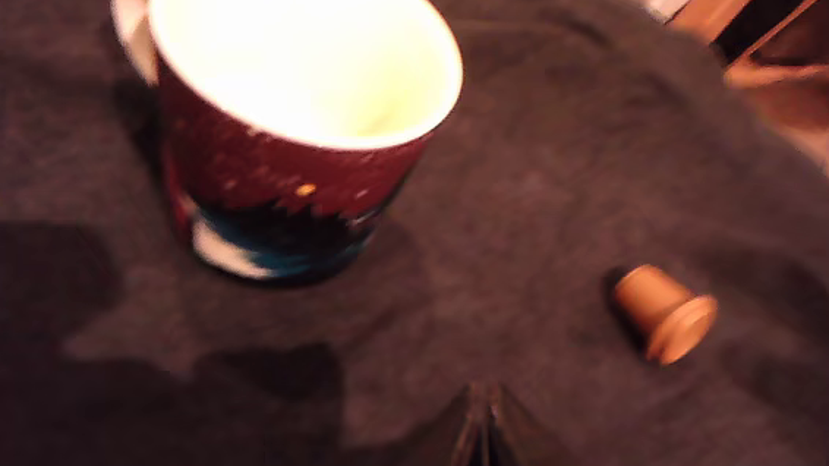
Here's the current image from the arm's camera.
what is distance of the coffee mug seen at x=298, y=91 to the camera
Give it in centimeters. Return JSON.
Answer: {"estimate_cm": 22}
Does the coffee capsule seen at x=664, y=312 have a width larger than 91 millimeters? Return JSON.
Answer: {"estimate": false}
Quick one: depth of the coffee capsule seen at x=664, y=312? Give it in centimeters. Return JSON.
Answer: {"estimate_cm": 25}
